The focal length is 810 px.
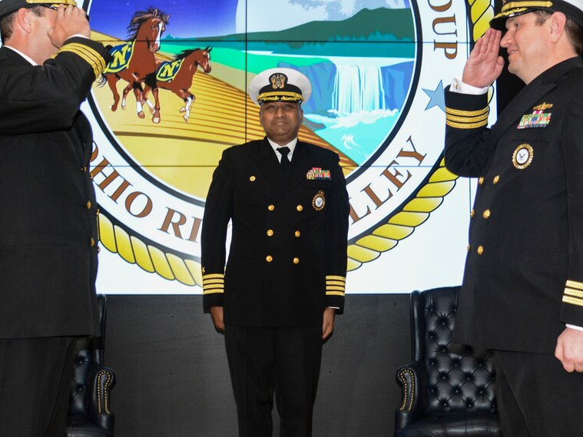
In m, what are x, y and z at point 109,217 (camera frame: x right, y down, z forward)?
(-0.89, 0.00, 3.98)

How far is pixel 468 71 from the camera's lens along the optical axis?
6.92 ft

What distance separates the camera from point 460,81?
216 centimetres

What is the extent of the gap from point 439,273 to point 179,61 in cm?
168

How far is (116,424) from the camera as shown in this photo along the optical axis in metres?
3.99

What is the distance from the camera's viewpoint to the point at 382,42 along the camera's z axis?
13.6 ft

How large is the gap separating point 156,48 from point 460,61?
154 cm

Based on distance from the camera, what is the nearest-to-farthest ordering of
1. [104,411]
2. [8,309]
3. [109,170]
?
[8,309] → [104,411] → [109,170]

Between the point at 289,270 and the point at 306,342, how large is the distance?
0.93 feet

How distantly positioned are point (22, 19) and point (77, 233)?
1.68 feet

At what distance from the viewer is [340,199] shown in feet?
11.0

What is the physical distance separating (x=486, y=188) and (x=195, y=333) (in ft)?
7.80

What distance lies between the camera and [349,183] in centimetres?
407

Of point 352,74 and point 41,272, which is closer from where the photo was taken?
point 41,272

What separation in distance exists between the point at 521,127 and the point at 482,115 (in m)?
0.26

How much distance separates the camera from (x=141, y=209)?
4.00m

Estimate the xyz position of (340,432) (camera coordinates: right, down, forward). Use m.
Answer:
(0.24, 1.05, 4.01)

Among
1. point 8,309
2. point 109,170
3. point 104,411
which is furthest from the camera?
point 109,170

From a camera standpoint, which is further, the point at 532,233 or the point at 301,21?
the point at 301,21

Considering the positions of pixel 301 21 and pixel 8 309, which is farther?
pixel 301 21

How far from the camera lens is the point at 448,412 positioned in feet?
11.5

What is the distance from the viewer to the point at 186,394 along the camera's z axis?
158 inches

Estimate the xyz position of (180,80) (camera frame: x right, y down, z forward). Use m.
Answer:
(-0.56, -0.69, 4.07)
